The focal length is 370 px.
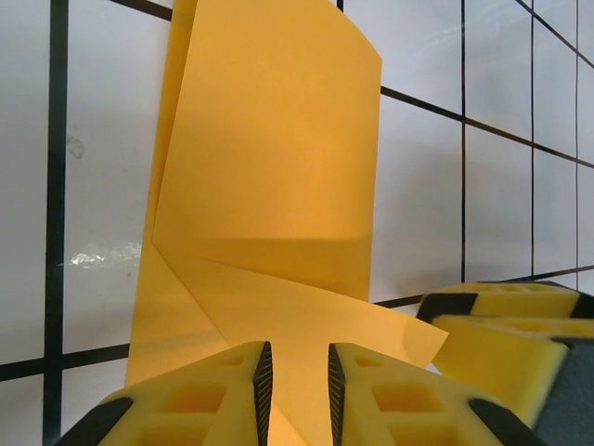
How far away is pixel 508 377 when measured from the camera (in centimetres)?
10.6

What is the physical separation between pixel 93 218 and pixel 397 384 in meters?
0.086

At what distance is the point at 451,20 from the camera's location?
8.15 inches

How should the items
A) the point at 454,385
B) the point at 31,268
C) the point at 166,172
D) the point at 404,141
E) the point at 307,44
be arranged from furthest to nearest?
the point at 404,141, the point at 307,44, the point at 166,172, the point at 31,268, the point at 454,385

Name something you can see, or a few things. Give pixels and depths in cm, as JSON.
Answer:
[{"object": "paper", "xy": [269, 159], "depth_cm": 13.3}]

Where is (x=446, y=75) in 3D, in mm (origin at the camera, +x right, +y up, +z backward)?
(85, 83, -203)

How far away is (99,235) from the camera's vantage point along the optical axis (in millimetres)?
100

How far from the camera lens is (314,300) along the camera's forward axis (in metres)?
0.144

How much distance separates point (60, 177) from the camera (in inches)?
3.72

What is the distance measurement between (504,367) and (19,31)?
15.8cm

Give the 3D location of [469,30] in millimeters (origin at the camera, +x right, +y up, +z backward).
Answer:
(105, 117, -219)

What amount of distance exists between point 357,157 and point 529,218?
0.605 feet

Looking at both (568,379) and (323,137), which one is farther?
(323,137)

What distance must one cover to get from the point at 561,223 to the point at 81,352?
35.8 centimetres

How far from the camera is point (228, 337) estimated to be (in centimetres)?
12.3

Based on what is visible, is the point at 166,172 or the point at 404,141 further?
the point at 404,141

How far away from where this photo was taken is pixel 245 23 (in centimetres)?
12.7

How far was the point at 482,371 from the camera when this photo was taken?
113 millimetres
